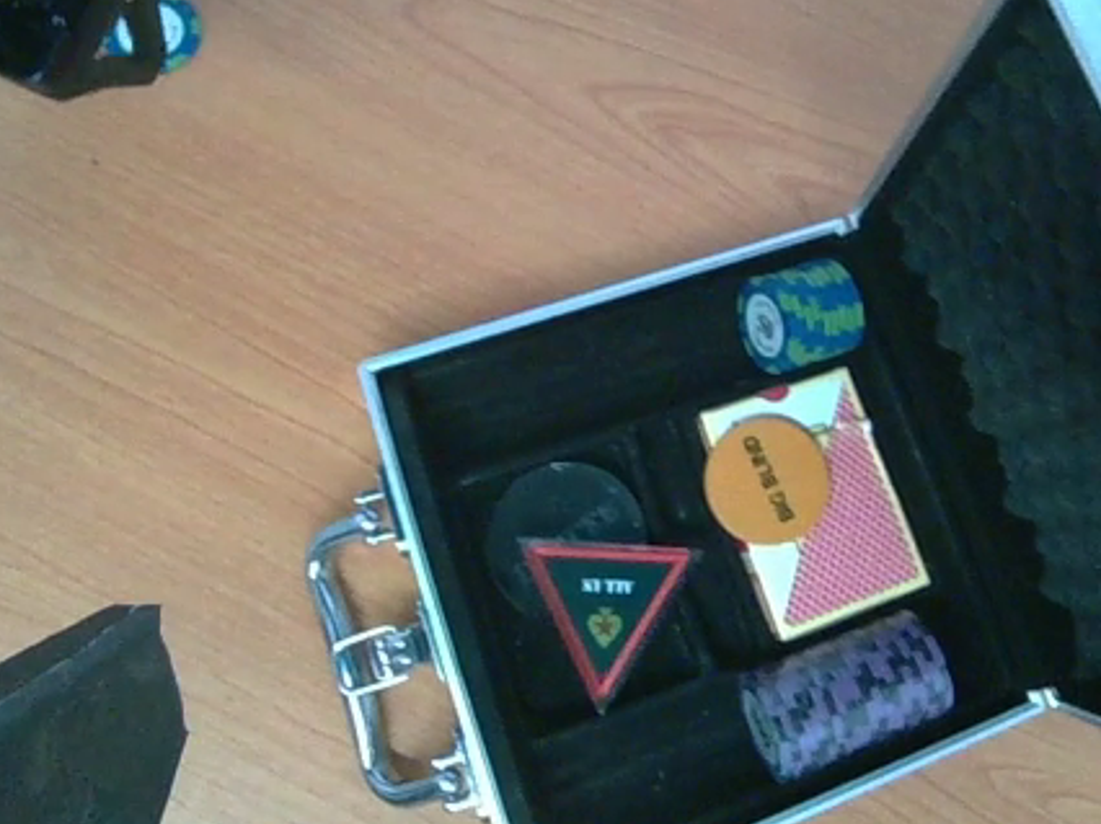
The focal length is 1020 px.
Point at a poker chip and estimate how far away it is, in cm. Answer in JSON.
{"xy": [869, 685], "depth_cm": 36.2}
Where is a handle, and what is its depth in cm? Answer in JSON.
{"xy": [373, 659], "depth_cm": 36.4}
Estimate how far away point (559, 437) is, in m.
0.398
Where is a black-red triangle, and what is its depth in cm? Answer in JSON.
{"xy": [611, 595], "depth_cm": 38.0}
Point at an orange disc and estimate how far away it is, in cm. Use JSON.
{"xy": [766, 466], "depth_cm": 39.2}
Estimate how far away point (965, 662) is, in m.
0.385
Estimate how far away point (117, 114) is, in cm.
41.9
